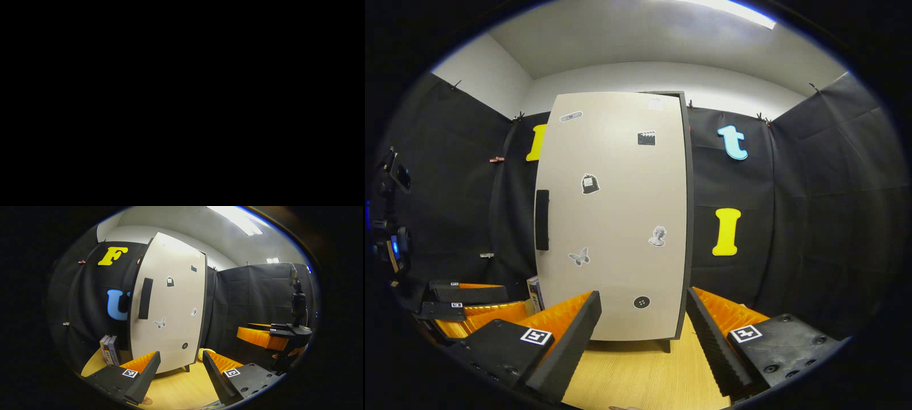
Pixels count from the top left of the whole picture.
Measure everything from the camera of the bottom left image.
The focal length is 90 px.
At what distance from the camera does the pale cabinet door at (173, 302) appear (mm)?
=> roughly 377 mm
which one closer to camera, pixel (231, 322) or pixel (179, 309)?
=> pixel (179, 309)
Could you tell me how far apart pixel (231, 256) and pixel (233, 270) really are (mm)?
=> roughly 725 mm
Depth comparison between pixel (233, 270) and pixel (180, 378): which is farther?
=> pixel (233, 270)
